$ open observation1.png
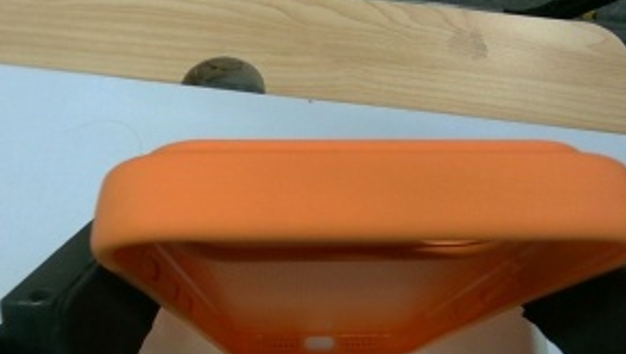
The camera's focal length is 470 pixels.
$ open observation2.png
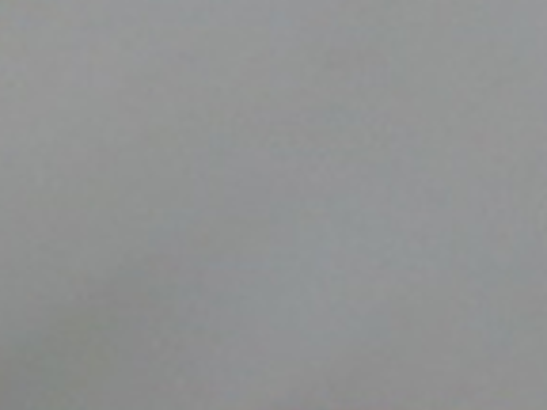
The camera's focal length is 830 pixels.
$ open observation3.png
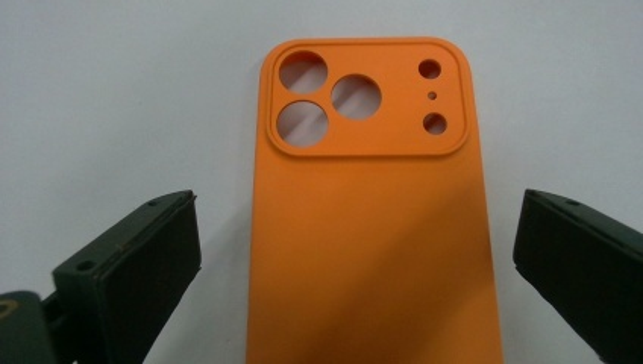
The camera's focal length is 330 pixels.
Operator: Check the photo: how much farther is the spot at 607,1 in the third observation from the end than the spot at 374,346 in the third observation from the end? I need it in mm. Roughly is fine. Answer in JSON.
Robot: {"value_mm": 807}
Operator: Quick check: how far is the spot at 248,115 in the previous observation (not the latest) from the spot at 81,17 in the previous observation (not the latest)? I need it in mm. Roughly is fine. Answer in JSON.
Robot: {"value_mm": 108}
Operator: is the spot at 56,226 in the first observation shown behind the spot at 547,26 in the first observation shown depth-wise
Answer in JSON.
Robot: {"value": false}
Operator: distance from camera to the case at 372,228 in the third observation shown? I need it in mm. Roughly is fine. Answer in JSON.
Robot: {"value_mm": 104}
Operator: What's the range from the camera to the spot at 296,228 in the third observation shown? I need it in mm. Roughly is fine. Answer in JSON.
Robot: {"value_mm": 105}
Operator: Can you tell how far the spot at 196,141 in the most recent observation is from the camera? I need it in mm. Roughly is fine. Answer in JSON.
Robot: {"value_mm": 124}
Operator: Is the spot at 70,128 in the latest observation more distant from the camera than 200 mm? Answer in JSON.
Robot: {"value": false}
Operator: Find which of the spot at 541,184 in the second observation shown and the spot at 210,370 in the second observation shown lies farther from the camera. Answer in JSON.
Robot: {"value": "spot at 541,184 in the second observation shown"}
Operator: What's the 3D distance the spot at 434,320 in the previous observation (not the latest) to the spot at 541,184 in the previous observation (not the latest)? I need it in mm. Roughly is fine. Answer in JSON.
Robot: {"value_mm": 76}
